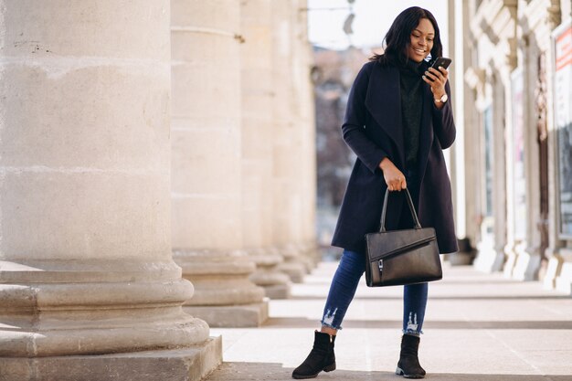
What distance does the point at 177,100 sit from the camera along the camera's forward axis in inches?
455

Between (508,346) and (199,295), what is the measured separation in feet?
11.3

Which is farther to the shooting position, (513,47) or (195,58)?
(513,47)

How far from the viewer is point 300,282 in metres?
23.1

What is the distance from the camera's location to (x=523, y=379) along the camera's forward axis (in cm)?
709

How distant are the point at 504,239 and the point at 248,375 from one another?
19854 millimetres

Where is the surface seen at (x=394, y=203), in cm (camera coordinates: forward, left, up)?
(704, -64, -8)

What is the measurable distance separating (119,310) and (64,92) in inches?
50.1

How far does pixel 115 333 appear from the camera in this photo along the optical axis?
6641 mm

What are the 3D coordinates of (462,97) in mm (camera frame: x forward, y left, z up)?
(32688, -4826, 2544)

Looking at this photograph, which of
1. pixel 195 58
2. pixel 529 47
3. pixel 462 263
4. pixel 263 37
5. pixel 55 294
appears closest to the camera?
pixel 55 294

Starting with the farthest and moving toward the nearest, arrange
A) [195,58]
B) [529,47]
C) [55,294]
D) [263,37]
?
1. [529,47]
2. [263,37]
3. [195,58]
4. [55,294]

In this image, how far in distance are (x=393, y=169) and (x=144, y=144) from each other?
4.78 feet

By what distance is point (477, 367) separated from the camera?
7.74 metres

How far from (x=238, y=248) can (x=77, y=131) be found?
5453mm

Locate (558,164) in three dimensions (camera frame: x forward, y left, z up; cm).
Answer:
(1931, -440, 41)

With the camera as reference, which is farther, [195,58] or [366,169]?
[195,58]

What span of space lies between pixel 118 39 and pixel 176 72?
15.5 feet

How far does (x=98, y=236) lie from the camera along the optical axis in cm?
681

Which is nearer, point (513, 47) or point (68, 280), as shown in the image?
point (68, 280)

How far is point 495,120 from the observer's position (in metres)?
27.0

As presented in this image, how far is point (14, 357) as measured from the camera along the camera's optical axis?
21.3 ft

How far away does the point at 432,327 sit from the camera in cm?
1134
